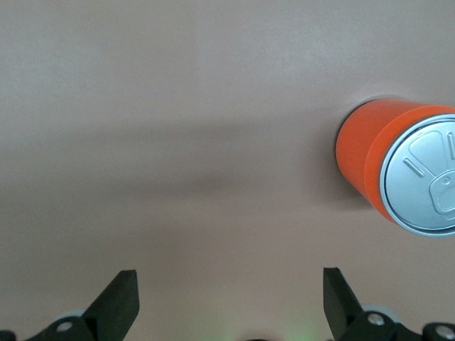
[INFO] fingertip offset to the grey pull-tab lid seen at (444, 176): 10.2 inches right; 0.4 inches up; 9.3 inches forward
